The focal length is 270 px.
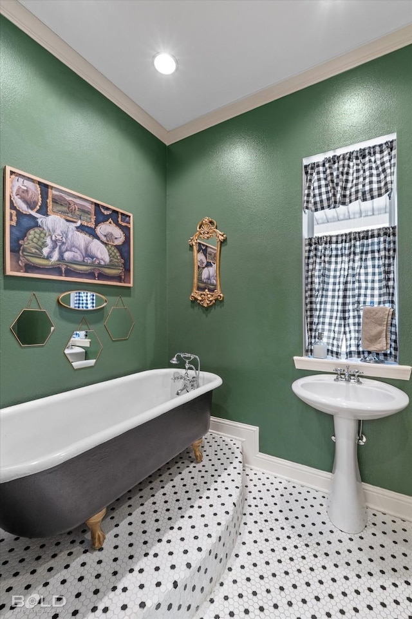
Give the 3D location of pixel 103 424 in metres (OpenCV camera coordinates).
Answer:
(-0.77, 0.86, 2.04)

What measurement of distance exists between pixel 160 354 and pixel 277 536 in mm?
1703

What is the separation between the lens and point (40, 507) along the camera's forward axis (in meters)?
1.10

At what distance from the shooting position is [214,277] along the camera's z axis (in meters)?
2.48

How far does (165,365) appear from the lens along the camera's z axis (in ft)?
9.27

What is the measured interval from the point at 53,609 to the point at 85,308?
1603 millimetres

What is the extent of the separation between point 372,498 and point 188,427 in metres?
1.33

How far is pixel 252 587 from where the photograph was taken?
1.28 metres

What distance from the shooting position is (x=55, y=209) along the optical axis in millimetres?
1891

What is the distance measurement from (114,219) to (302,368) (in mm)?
1939

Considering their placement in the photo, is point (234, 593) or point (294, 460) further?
point (294, 460)

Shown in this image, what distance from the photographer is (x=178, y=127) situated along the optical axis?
269cm

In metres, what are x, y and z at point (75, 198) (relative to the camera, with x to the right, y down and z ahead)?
(-0.96, -0.82, 2.00)

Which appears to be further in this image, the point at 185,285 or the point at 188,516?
the point at 185,285

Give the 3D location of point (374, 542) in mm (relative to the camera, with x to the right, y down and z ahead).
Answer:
(962, 1328, 1550)

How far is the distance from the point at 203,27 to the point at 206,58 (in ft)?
0.71

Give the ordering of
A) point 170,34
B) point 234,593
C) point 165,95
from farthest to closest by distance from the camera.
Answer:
1. point 165,95
2. point 170,34
3. point 234,593

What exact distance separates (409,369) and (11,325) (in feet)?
8.24

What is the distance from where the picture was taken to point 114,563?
4.02 feet

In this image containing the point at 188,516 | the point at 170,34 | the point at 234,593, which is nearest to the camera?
the point at 234,593

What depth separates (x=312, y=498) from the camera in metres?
1.90

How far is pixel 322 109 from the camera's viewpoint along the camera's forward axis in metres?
2.04

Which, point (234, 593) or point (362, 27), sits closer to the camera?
point (234, 593)
